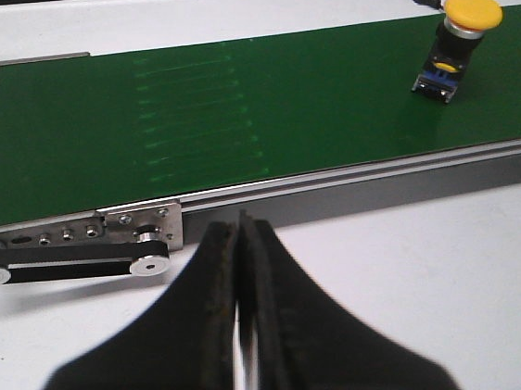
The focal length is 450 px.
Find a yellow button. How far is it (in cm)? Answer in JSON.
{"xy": [473, 10], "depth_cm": 30.5}
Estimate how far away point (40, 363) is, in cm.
30.0
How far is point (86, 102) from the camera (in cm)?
34.9
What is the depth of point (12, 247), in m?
0.286
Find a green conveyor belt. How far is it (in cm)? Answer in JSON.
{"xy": [90, 132], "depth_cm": 33.1}
